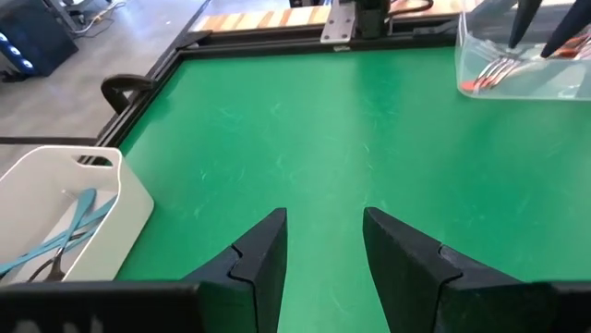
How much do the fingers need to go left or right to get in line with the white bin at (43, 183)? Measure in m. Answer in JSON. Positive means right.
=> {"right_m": -0.319}
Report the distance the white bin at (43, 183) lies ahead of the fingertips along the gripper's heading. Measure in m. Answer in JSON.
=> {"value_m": 0.232}
